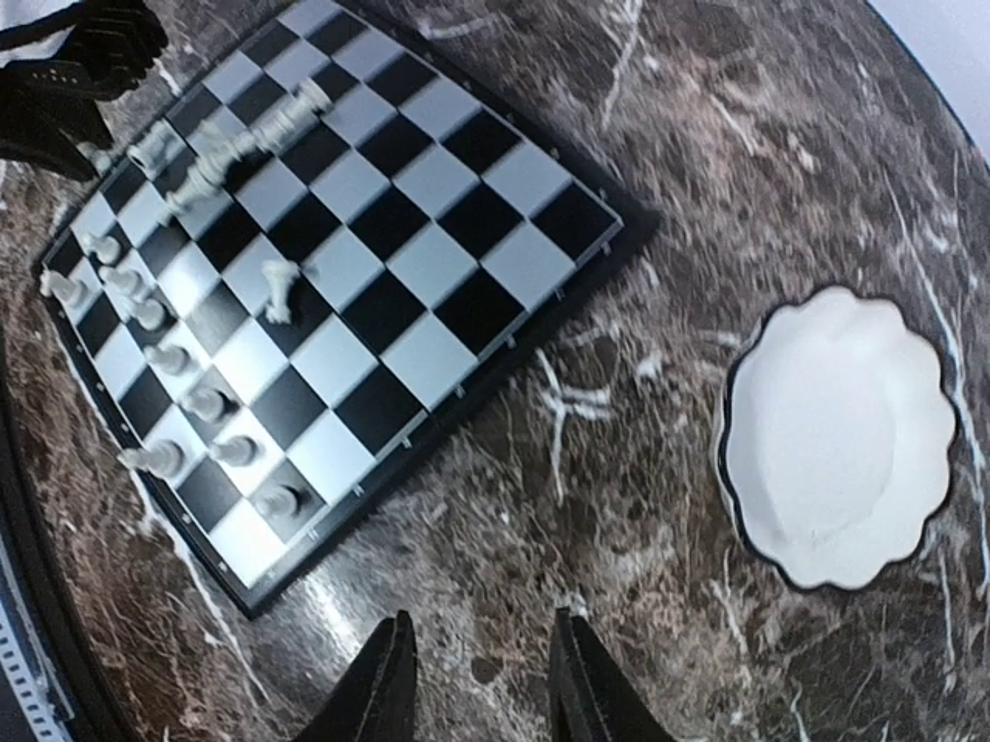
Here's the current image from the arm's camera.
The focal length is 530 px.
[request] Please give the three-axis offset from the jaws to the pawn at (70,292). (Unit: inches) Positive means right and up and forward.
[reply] (-9.8, +0.9, +7.3)
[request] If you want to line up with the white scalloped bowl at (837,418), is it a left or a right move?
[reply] right
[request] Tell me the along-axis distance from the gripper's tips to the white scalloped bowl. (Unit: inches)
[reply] 5.3
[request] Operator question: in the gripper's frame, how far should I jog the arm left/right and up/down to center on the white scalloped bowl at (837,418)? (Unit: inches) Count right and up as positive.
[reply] (+7.1, -1.3)
